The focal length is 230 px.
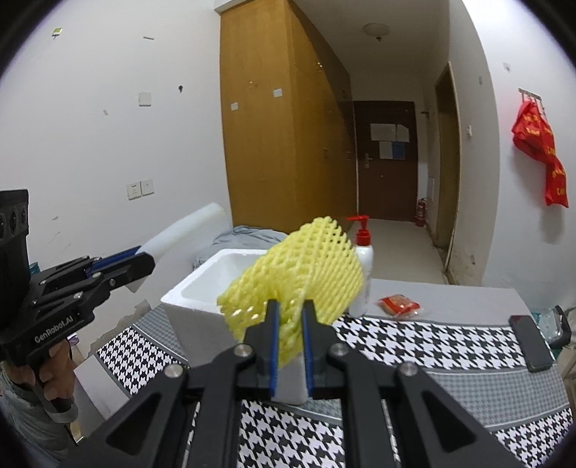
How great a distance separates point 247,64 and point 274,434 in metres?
1.891

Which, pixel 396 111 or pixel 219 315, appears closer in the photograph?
pixel 219 315

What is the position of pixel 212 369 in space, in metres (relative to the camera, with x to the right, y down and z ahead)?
(-0.026, 0.045, 0.064)

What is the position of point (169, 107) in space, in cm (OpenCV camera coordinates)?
(-72.7, -79.1, 110.7)

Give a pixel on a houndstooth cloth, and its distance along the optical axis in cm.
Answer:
(419, 344), 31.9 cm

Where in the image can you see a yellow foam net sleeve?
(300, 270)

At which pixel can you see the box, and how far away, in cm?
[185, 303], 23.3 cm

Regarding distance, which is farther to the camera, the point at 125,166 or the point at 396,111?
the point at 396,111

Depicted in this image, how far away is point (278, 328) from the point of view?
0.302 ft

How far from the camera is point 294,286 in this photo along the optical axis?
127 mm

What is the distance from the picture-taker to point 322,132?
187.9 centimetres

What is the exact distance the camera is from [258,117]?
1.428 metres

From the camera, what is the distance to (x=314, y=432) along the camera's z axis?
203 millimetres

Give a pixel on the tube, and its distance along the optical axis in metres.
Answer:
(185, 227), 0.174 metres

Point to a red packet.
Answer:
(399, 305)

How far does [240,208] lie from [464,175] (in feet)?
6.122

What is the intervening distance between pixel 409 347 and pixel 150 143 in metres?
1.425

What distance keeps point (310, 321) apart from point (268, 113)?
5.125 ft

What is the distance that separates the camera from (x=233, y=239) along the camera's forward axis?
1.616m

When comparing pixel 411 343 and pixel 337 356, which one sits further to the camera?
pixel 411 343

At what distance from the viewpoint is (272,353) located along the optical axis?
0.075 meters

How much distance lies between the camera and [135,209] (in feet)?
3.352

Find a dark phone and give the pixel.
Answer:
(531,342)
